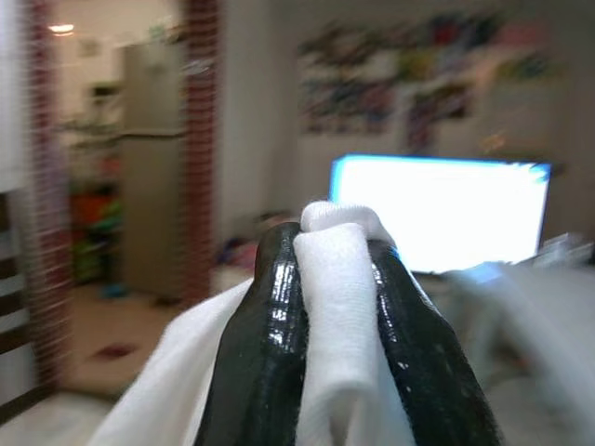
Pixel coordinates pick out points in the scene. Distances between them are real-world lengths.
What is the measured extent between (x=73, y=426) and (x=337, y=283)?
3.106ft

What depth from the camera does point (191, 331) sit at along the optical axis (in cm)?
9.5

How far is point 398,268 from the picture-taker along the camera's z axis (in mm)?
68

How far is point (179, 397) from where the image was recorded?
8.5 centimetres

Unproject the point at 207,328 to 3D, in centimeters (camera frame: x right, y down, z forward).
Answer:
(-2.2, 2.6, 9.1)

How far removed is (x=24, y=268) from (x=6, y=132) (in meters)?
0.32

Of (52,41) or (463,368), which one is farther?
(52,41)

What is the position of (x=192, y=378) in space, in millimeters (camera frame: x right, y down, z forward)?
(-25, 36, 86)

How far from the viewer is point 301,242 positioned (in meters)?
0.07

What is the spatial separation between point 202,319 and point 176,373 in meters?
0.01

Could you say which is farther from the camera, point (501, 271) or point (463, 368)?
point (501, 271)

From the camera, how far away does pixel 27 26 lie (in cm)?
88.0

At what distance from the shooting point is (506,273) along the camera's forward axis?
89.4 centimetres

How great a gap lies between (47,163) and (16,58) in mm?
244

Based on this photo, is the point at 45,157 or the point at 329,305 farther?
the point at 45,157

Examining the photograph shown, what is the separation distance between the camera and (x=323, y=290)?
62 millimetres

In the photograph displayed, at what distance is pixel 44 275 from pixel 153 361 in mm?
1061

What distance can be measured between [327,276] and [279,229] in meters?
0.02

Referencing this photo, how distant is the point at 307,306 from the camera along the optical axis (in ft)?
0.20

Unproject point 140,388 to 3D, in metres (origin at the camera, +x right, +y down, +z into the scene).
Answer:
(-0.041, 0.043, 0.097)

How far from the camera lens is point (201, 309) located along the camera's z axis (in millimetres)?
102
